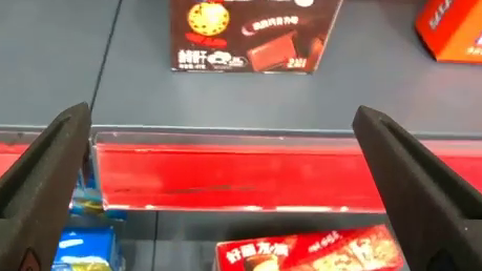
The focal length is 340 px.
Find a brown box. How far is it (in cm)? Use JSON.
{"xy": [259, 0], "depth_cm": 18.2}
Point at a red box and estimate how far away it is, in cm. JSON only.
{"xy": [307, 263], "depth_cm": 43.0}
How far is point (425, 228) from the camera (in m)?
0.08
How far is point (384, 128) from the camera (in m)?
0.11
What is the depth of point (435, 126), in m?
0.20
